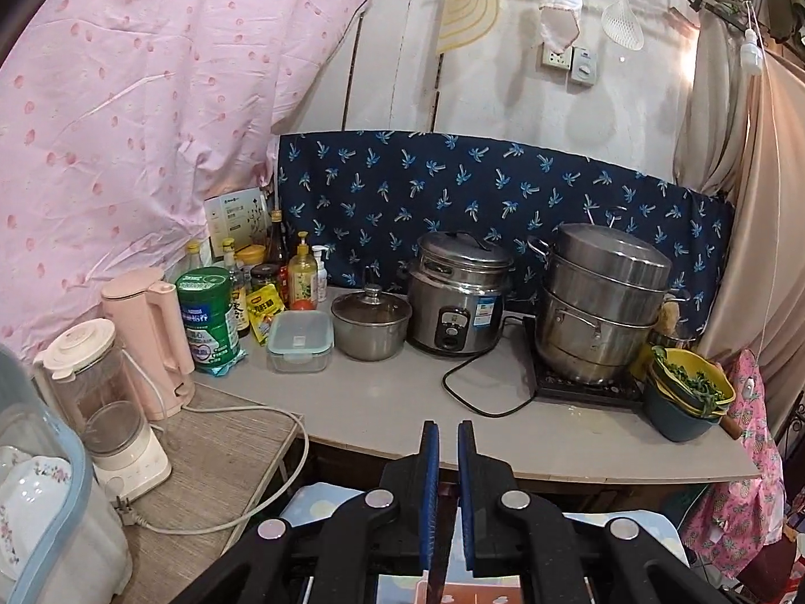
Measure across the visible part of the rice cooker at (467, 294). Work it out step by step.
Actual size ~ 22.6 cm
Edge pixels: (408, 288), (504, 298)
Size in pixels = sqrt((504 - 408)**2 + (298 - 288)**2) = 97 px
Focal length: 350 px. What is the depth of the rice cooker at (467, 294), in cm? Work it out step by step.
Distance = focal length * actual size / size in pixels = 350 * 22.6 / 97 = 81.5 cm
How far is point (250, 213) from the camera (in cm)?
87.0
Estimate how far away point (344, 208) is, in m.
0.99
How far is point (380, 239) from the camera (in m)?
1.04
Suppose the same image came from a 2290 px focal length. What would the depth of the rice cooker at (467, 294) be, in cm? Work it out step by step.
Distance = focal length * actual size / size in pixels = 2290 * 22.6 / 97 = 533.5 cm
